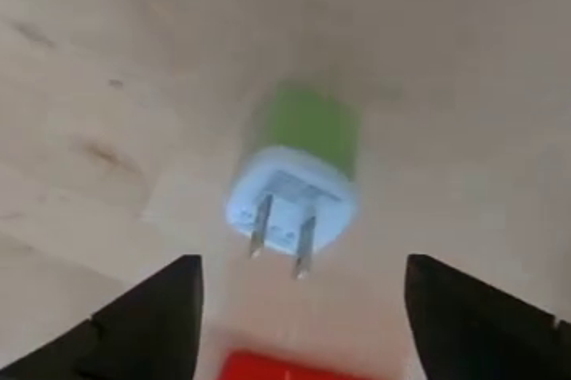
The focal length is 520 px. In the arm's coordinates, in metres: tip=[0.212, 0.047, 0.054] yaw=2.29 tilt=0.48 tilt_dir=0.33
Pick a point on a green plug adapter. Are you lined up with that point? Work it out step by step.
Green plug adapter: at (296, 185)
Where the gripper would land: (319, 178)
Offset right in the picture ≈ -0.006 m
Offset up in the picture ≈ -0.002 m
Picture right, in the arm's axes = (cos(yaw), sin(yaw)) = (cos(2.29), sin(2.29)) = (-0.659, 0.752)
Picture up, in the arm's axes = (-sin(yaw), cos(yaw)) = (-0.752, -0.659)
Move = offset right * picture right + offset up * picture up = -0.006 * (-0.659, 0.752) + (-0.002) * (-0.752, -0.659) = (0.005, -0.003) m
Target = tip + move = (0.212, 0.047) + (0.005, -0.003) = (0.217, 0.044) m
Distance to move = sqrt(0.005^2 + (-0.003)^2) = 0.006 m
Lined up (within 0.02 m)? 0.006 < 0.02, so yes
